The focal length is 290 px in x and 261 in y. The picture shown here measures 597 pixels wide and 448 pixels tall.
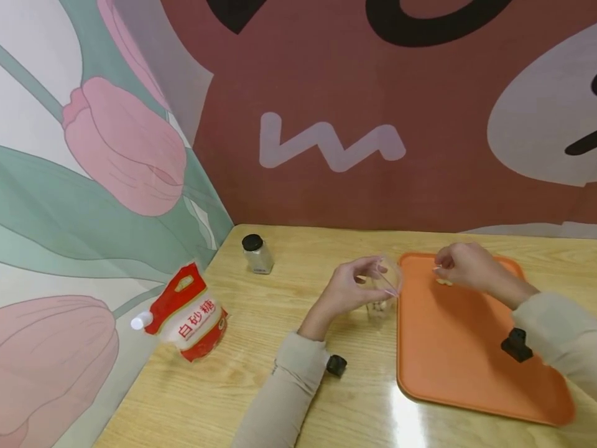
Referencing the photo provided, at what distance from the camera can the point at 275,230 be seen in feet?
2.60

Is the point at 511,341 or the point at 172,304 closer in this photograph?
the point at 511,341

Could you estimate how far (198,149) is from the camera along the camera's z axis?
0.66m

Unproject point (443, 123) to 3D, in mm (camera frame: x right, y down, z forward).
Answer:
(244, -189, 499)

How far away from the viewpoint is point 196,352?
1.716ft

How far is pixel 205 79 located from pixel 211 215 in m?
0.35

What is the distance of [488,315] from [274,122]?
1.767 ft

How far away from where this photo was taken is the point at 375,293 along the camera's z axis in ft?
1.50

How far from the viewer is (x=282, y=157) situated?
0.61m

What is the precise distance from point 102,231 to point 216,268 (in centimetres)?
30.0

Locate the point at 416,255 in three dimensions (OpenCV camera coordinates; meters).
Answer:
(0.255, 0.076, 0.637)

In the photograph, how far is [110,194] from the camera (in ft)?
1.55

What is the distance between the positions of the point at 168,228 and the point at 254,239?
176 mm

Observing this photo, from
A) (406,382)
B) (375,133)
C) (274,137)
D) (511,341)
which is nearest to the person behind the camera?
(511,341)

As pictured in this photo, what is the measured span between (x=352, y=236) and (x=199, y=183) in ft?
1.29

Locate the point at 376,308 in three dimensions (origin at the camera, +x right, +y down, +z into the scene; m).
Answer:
(0.144, 0.175, 0.547)

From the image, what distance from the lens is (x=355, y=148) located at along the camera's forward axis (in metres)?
0.55

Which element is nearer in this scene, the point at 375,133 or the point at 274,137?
the point at 375,133

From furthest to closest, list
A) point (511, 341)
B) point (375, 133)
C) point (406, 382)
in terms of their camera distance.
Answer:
point (375, 133)
point (406, 382)
point (511, 341)

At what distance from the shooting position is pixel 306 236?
29.44 inches

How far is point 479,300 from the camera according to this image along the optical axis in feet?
1.74

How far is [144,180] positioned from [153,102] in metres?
0.17

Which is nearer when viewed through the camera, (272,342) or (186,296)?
(186,296)
